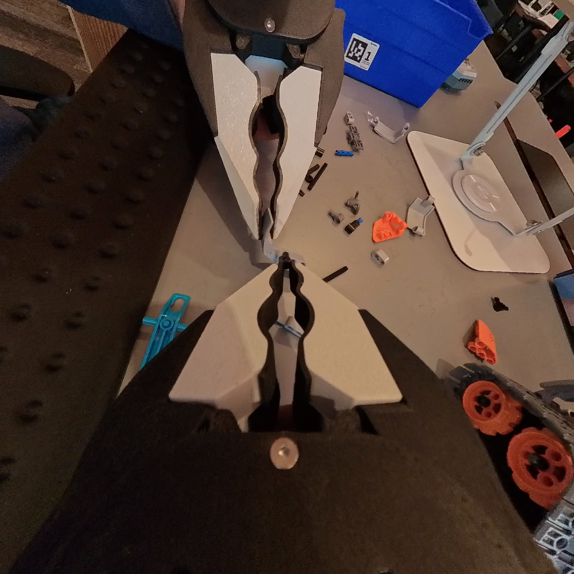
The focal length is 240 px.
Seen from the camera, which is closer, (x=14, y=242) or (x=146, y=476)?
(x=146, y=476)

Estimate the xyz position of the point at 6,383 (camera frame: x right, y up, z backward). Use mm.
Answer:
(-127, -44, -109)

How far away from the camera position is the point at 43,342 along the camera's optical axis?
0.12 metres

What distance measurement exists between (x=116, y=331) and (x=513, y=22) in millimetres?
3141

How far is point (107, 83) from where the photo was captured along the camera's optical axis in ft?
0.64

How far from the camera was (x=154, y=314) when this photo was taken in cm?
15.8

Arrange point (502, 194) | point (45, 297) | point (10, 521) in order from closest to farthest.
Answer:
point (10, 521)
point (45, 297)
point (502, 194)

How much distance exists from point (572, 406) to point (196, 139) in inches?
16.96

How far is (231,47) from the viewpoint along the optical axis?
13.3 cm

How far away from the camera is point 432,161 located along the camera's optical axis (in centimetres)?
33.1

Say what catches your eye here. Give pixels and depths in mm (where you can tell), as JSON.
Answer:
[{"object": "short black pin", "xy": [284, 257]}, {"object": "blue bin", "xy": [413, 46], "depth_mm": 319}]

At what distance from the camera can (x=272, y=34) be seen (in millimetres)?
132

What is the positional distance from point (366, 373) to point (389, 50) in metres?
0.44

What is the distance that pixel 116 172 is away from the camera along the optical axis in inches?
6.53

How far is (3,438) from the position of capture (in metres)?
0.10

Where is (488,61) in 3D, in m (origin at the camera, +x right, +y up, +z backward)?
(0.588, 0.658, -0.701)

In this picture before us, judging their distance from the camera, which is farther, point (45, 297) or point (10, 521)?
point (45, 297)
